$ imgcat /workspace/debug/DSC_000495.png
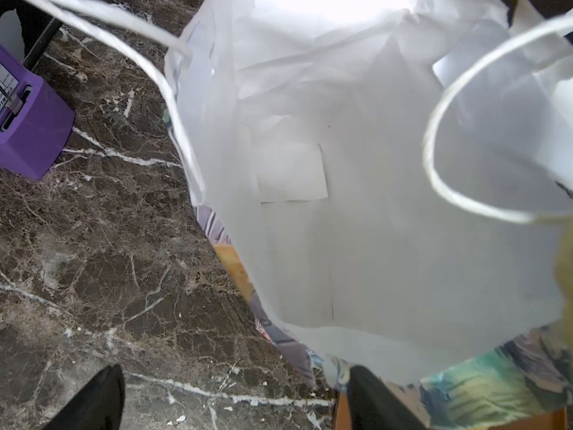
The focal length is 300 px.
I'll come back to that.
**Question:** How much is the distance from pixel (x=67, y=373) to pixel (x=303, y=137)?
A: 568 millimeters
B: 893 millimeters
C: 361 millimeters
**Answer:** C

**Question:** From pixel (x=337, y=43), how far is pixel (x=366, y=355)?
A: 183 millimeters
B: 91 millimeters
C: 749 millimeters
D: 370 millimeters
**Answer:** A

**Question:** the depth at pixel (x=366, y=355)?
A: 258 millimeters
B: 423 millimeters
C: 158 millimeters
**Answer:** C

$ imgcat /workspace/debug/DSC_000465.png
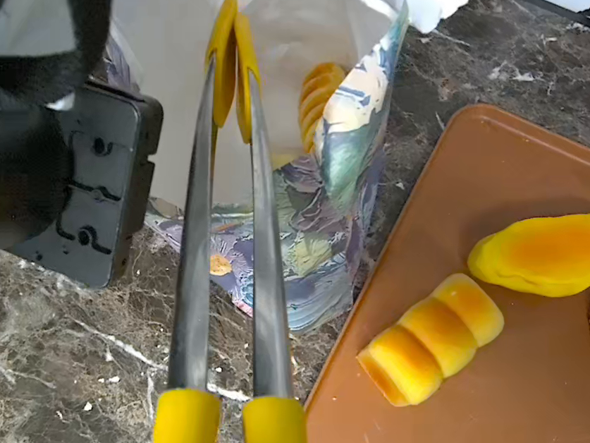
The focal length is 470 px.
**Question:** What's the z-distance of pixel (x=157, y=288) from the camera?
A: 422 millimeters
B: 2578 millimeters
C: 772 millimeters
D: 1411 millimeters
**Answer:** A

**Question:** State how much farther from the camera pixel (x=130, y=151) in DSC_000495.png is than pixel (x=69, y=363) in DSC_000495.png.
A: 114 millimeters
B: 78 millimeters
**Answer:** B

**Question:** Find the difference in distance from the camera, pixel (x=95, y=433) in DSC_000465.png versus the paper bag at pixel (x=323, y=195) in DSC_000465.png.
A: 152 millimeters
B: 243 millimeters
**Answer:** A

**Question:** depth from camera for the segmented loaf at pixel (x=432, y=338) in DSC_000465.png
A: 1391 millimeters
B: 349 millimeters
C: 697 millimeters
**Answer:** B

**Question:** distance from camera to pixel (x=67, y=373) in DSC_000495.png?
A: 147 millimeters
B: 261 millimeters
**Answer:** B

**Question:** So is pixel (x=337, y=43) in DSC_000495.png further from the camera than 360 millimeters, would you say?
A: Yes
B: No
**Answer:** B

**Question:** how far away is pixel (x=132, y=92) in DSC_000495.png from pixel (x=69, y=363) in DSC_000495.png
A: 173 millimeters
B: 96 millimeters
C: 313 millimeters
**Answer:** C

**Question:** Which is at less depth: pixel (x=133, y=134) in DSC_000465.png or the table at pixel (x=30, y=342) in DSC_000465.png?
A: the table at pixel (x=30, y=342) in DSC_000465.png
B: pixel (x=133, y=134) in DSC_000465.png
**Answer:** B

